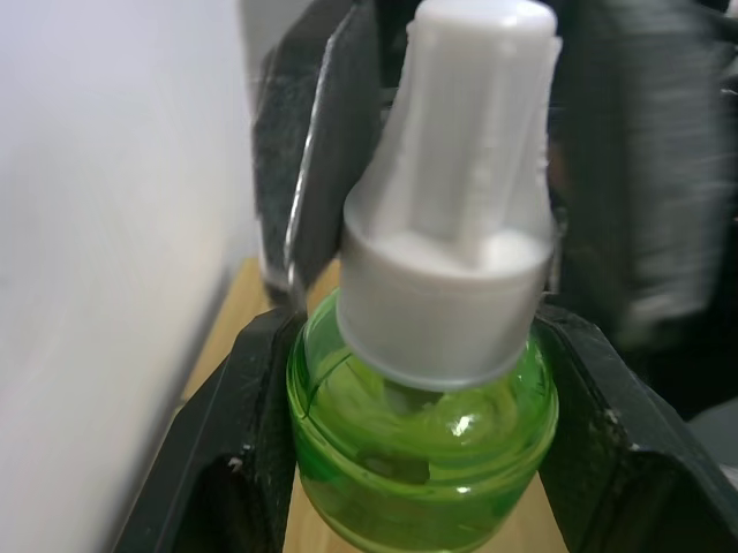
How far back from the lens is the white cap at x=456, y=229? Answer in a sentence.
Answer:
Judging by eye, the white cap at x=456, y=229 is 0.053 m from the camera.
Let me know whether the surface at x=419, y=506 is farther from the camera than 0.09 m. True or false?
Answer:
false
Depth estimate for the surface at x=330, y=424, please. Answer in a sentence.
Answer:
Relative to the camera, the surface at x=330, y=424 sits at a depth of 0.065 m.
How far into the scene is the surface at x=562, y=351, counting from the camera? Answer in a sentence.
Answer:
From where the picture was taken, the surface at x=562, y=351 is about 0.069 m away.
Please give distance of the surface at x=330, y=424 from the white cap at x=456, y=229. Answer in a sentence.
Answer:
The distance from the surface at x=330, y=424 to the white cap at x=456, y=229 is 0.033 m.
